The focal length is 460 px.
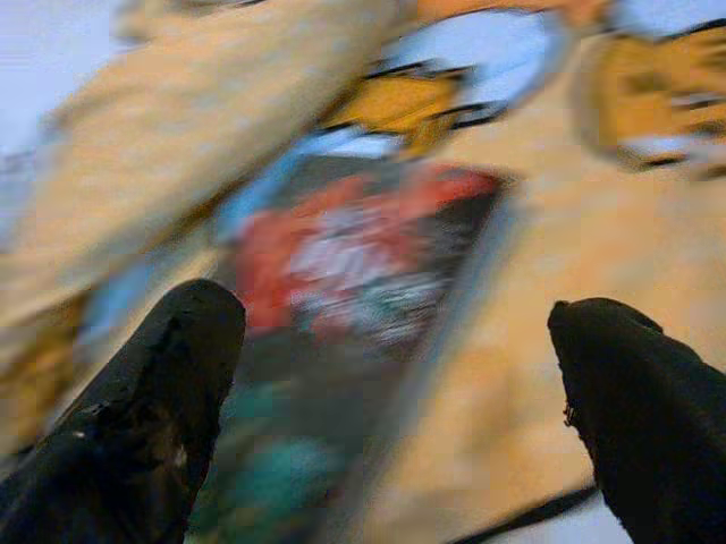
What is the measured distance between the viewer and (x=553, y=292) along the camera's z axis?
181 millimetres

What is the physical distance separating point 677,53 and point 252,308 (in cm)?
25.7

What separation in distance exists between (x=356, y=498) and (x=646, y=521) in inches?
4.20

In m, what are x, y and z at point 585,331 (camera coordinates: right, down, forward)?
(0.042, 0.012, 0.088)

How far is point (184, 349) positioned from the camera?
2.88 inches

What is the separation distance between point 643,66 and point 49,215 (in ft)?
1.103

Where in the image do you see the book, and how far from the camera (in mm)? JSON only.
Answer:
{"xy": [342, 319], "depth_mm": 200}

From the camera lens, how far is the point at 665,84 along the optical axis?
23.2 centimetres

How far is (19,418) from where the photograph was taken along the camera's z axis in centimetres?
23.8

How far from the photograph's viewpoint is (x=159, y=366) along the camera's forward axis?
0.066m

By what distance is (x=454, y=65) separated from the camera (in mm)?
294

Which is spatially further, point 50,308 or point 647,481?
point 50,308

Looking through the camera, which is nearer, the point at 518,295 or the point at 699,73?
the point at 518,295

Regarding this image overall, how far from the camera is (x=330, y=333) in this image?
7.77 inches

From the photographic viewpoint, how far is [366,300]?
0.199 m

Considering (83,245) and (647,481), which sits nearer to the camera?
(647,481)

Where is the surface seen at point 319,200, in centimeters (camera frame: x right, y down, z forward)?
(-2.4, -3.8, 25.0)

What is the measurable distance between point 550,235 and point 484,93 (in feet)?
0.372
